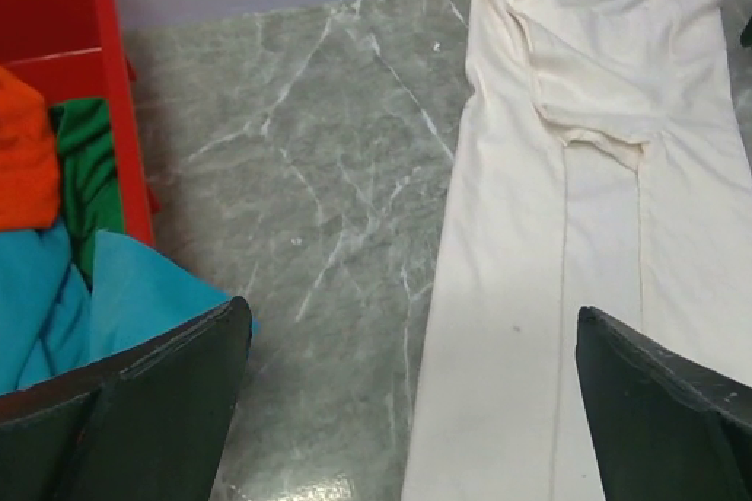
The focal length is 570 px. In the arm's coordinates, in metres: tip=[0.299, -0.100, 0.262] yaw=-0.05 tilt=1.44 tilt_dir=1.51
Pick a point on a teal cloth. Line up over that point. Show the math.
Teal cloth: pixel (29, 296)
Where the gripper would land: (387, 486)
Gap right in the image: about -0.232 m
Gap up in the image: about 0.098 m
Image right, in the arm's axes = (cos(yaw), sin(yaw)) = (cos(-0.05), sin(-0.05)) = (0.999, -0.050)
Image up, in the arm's axes = (-sin(yaw), cos(yaw)) = (0.050, 0.999)
Move = gap right * image right + gap up * image up = -0.232 * (0.999, -0.050) + 0.098 * (0.050, 0.999) = (-0.227, 0.110) m
Target = tip + move = (0.299, -0.100) + (-0.227, 0.110) = (0.072, 0.010) m
Distance to move = sqrt((-0.227)^2 + 0.110^2) = 0.252 m
Already lined up (within 0.02 m)? 0.252 >= 0.02, so no
